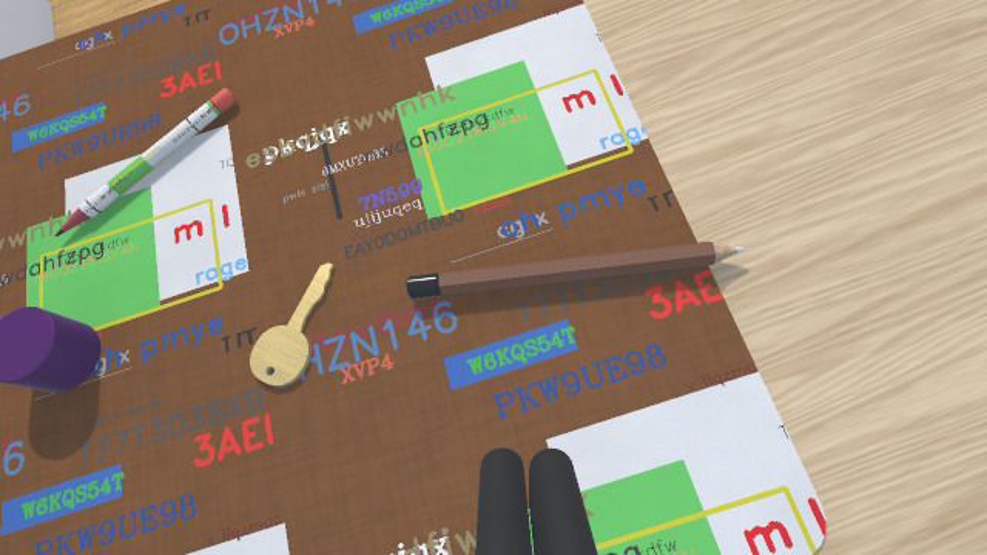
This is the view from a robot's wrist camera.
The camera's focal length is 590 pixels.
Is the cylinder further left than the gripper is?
Yes.
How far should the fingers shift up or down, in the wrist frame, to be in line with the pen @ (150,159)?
7.8 cm up.
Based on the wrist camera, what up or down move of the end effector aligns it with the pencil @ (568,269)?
2.9 cm up.
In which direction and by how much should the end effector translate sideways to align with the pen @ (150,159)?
18.6 cm left.
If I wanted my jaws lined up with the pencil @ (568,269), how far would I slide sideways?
2.4 cm right.
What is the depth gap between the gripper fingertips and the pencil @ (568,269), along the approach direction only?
13.0 cm.
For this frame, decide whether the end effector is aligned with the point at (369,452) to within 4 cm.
No.
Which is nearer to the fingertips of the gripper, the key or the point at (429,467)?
The point at (429,467).
